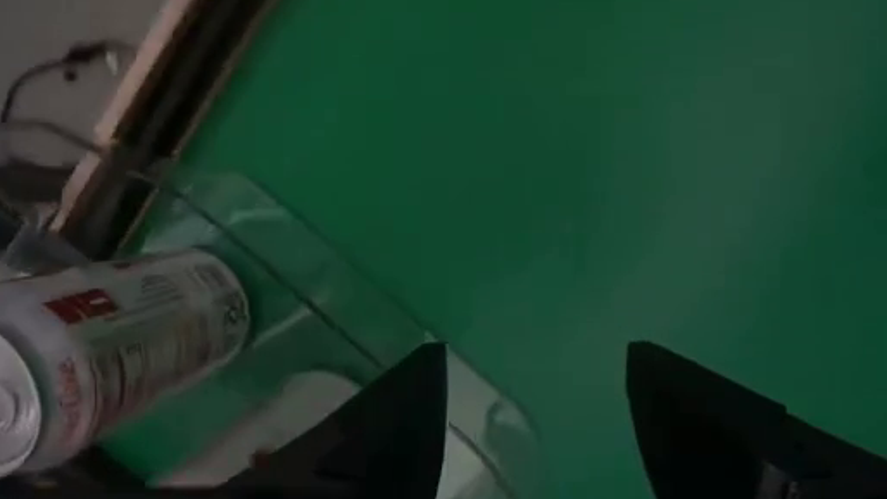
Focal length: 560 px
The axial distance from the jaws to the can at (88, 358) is 65 mm.
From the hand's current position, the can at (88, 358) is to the left.
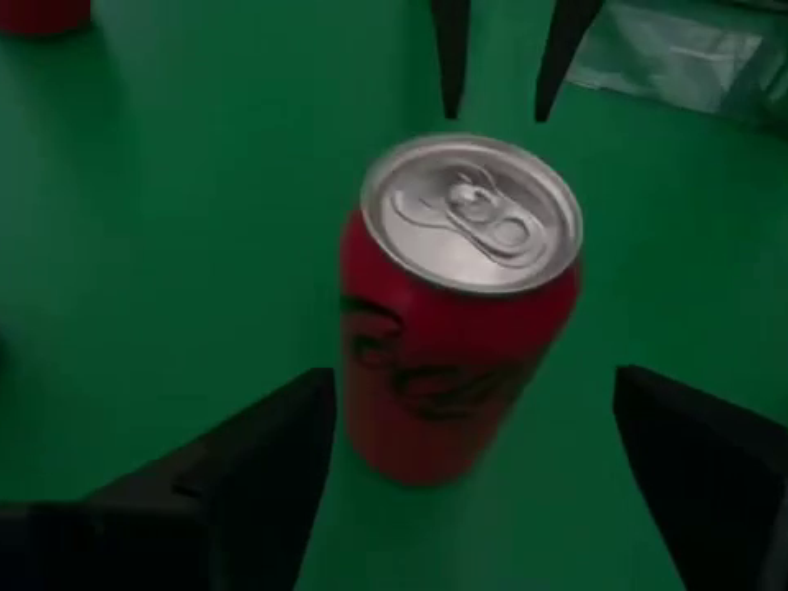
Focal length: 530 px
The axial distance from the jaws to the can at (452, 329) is 16 mm.
